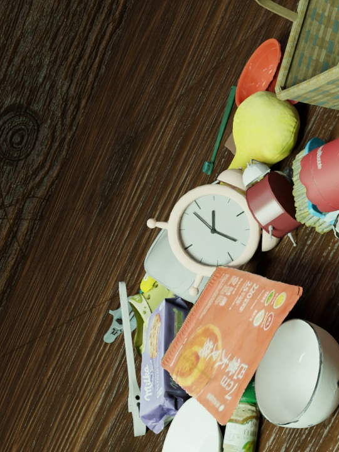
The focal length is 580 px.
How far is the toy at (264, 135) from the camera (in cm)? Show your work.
Opposite edges: (266, 90), (266, 164)
True size ≈ 11.4 cm
Apparent size = 164 − 90 = 74 px
Distance = focal length × true size ÷ apparent size = 580 × 11.4 ÷ 74 = 89.4 cm
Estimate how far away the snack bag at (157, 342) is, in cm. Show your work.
Opposite edges: (165, 298), (165, 426)
True size ≈ 20.7 cm
Apparent size = 426 − 298 = 128 px
Distance = focal length × true size ÷ apparent size = 580 × 20.7 ÷ 128 = 93.8 cm
